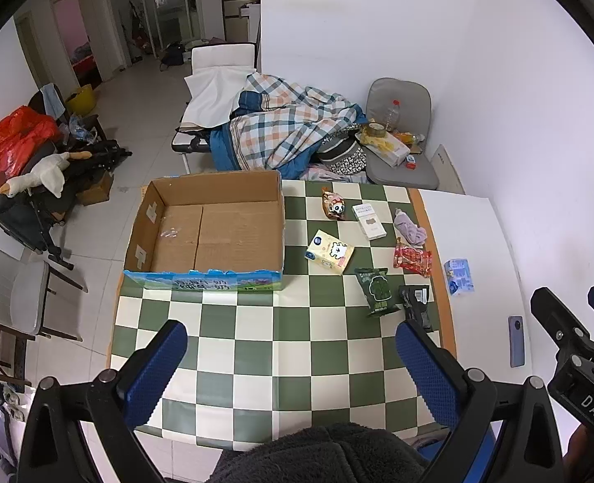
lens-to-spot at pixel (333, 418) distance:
42.1 cm
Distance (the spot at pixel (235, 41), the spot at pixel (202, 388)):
420.2 cm
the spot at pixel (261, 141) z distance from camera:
110.4 cm
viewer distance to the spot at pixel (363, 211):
65.8 cm
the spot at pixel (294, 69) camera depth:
108.9 cm
